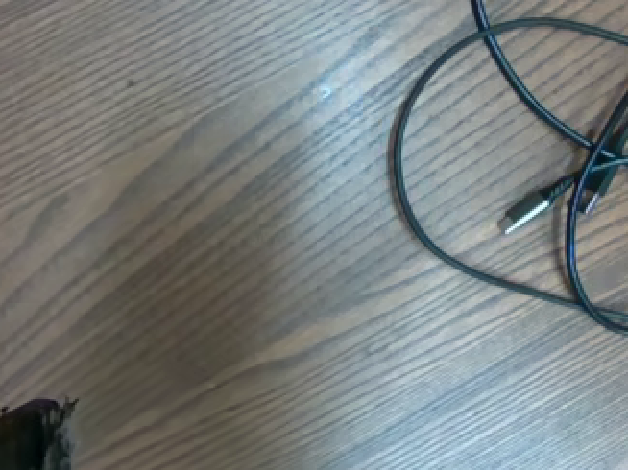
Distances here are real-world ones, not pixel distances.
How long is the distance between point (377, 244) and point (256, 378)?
0.314 ft

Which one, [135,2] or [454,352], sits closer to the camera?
[135,2]

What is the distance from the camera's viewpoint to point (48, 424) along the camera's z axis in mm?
97

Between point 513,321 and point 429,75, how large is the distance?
14.2cm

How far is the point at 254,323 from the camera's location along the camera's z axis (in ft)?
1.096

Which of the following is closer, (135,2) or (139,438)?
(135,2)

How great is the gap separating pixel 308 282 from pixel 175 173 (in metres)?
0.088

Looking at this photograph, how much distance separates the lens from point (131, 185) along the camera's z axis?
1.065 ft

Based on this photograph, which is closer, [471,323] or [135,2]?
[135,2]

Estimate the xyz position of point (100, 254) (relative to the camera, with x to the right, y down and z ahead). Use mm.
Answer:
(-106, 9, 328)

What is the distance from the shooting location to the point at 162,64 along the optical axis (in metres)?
0.318

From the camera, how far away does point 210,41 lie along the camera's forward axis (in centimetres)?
31.8

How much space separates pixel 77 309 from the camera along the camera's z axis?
0.331 m

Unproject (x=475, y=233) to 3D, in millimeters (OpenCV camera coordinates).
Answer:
(88, -1, 332)

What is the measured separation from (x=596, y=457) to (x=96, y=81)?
0.341 metres

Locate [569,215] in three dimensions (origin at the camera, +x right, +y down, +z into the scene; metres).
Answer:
(0.138, -0.010, 0.324)

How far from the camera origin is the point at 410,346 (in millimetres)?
338

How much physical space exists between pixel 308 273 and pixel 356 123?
82 millimetres

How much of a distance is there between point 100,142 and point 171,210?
48 mm

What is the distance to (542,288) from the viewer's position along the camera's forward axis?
0.337 metres

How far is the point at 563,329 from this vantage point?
1.115 feet
